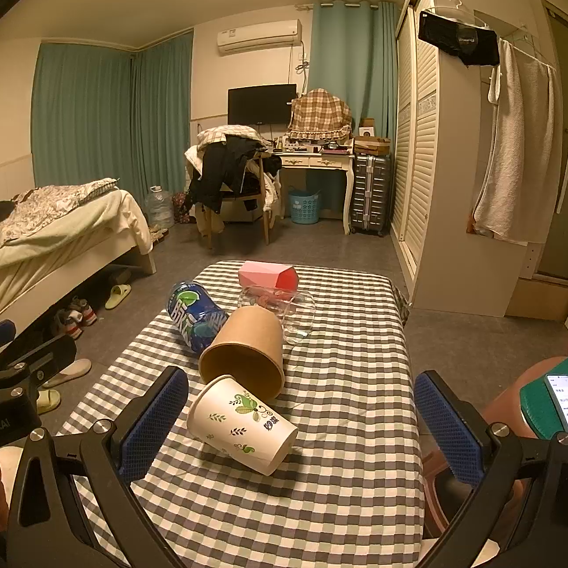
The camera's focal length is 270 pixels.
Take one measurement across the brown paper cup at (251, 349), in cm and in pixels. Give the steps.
True size ≈ 6.8 cm
Edges: (214, 339), (282, 359)
Size in pixels = sqrt((282 - 214)^2 + (359 - 339)^2) = 71 px
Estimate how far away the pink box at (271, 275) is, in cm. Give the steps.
True size ≈ 10.4 cm
Edges: (238, 273), (298, 277)
Size in pixels = sqrt((298 - 238)^2 + (277 - 273)^2) = 60 px
Distance from the camera = focal length * true size / size in pixels = 270 * 10.4 / 60 = 46.8 cm
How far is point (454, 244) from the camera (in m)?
1.111
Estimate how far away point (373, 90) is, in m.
1.970
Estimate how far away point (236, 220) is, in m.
2.462
